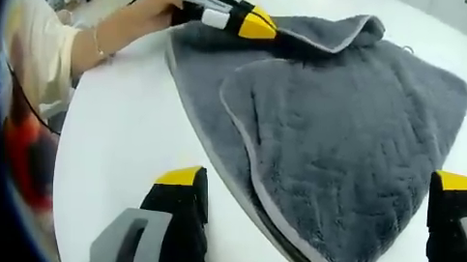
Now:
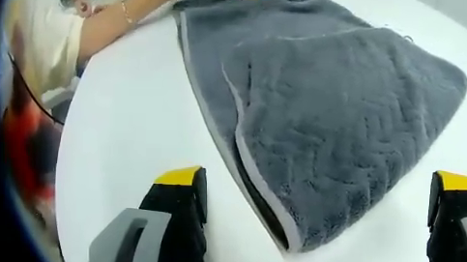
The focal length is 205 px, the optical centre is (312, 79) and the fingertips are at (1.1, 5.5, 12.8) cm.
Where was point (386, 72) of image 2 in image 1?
[393, 89]
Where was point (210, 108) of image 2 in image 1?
[213, 145]
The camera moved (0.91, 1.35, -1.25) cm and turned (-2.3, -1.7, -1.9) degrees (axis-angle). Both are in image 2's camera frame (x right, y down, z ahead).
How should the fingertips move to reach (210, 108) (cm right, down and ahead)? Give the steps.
In image 1: (213, 145)
Lens distortion: too large to triangulate
Depth: about 16.9 cm
Right of the camera: about -9.3 cm
Down from the camera: about 2.7 cm
Offset = (right, down, depth) - fingertips = (-9.3, 2.7, 16.9) - (1.1, 5.5, 12.8) = (-10.4, -2.8, 4.1) cm
Would closing now pinch that exact spot? no
